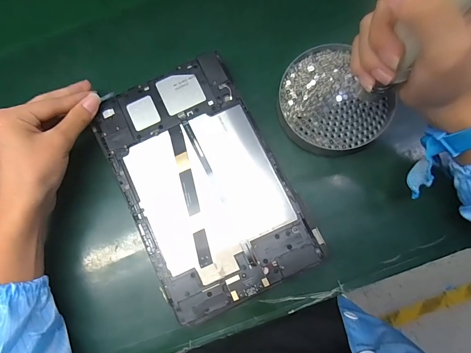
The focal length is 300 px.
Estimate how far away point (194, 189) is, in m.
0.296
